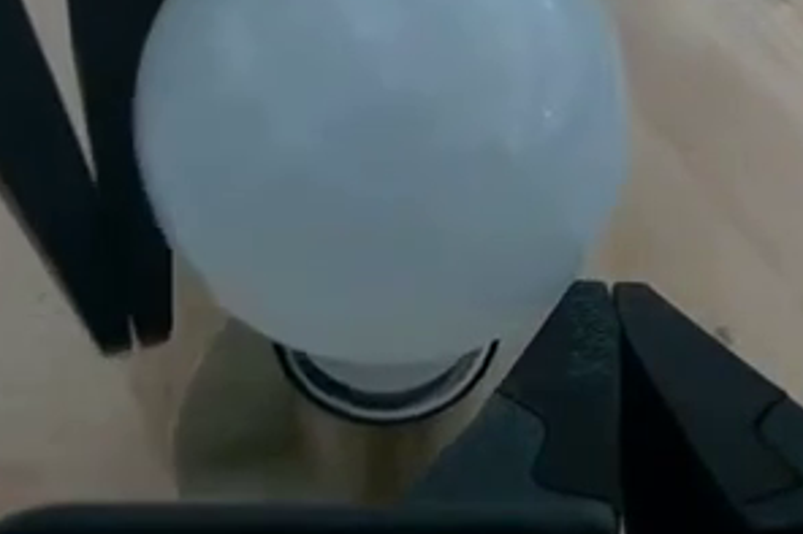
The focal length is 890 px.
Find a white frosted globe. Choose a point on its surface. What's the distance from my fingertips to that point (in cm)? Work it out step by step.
Where the fingertips would meet: at (617, 307), depth ≈ 10.9 cm
White frosted globe: at (381, 109), depth ≈ 9.7 cm
Ahead = object depth - fingertip depth = 9.7 - 10.9 = -1.2 cm
Right of the fingertips ≈ -2.7 cm
Down from the fingertips ≈ -2.4 cm
Straight-line distance = √(ahead² + right² + down²) = √((-1.2)² + (-2.7)² + (-2.4)²) = 3.8 cm
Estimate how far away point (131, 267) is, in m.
0.112
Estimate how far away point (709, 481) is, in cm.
6.5
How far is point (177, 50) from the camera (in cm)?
9.9
